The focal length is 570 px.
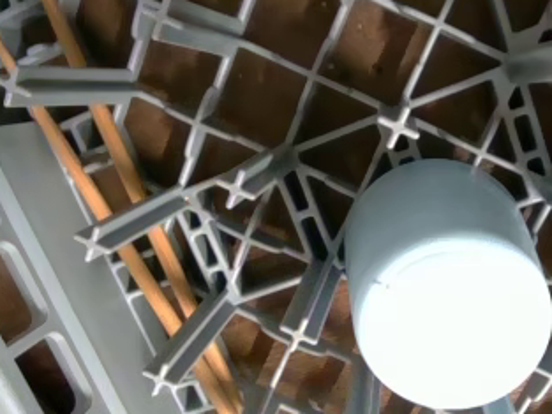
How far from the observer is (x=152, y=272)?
0.278 metres

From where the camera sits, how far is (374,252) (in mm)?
171

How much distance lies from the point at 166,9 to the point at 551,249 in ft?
0.641

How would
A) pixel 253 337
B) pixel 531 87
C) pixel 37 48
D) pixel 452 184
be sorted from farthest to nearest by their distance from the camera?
pixel 253 337 > pixel 37 48 > pixel 531 87 > pixel 452 184

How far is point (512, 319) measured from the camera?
0.508 ft

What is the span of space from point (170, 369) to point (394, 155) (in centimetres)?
12.7

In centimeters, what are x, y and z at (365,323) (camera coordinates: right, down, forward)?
(2.7, 3.4, 16.6)

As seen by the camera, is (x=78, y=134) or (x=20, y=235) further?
(x=78, y=134)

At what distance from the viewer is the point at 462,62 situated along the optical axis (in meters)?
0.241

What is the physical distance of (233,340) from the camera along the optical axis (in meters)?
0.295

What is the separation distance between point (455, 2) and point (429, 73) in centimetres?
3.0

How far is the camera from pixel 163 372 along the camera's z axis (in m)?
0.219

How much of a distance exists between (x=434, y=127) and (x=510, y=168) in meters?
0.036

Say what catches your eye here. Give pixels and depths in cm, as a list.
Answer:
- light blue cup (447, 282): 15.7 cm

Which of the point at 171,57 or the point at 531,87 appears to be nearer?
the point at 531,87

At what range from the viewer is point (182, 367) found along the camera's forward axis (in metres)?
0.230

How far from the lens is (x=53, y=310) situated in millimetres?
238

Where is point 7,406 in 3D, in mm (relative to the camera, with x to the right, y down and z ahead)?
(-93, 70, 206)
